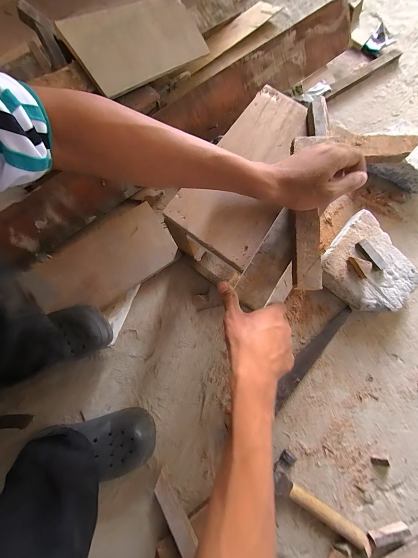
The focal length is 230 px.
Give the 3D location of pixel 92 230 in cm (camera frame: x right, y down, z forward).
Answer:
(-29.8, -12.5, 60.3)

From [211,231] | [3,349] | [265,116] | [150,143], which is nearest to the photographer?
[150,143]

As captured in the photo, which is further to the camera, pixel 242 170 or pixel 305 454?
pixel 305 454

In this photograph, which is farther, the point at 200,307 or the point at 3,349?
the point at 200,307

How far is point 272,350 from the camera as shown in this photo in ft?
0.86

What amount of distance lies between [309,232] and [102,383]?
0.55 m

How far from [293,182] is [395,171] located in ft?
1.72

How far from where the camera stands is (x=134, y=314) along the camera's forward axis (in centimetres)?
57.8

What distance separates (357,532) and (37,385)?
2.442ft

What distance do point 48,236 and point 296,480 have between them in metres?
0.80

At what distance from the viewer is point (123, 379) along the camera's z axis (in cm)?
55.3

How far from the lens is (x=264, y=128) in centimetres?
43.7

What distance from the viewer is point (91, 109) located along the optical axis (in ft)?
0.71

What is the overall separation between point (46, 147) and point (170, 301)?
0.42m

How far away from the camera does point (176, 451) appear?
52.0 cm

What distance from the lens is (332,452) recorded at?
52.0 cm

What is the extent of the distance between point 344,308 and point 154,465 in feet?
1.86

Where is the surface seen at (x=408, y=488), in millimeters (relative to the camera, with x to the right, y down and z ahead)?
(433, 454, 510)

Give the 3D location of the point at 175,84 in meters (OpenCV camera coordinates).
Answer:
(-0.090, -0.518, 0.627)

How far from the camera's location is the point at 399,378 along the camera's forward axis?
555mm

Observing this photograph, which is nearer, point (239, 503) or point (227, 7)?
point (239, 503)

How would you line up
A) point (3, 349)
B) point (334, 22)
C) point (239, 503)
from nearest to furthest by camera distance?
1. point (239, 503)
2. point (3, 349)
3. point (334, 22)

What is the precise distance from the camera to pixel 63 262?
1.869ft
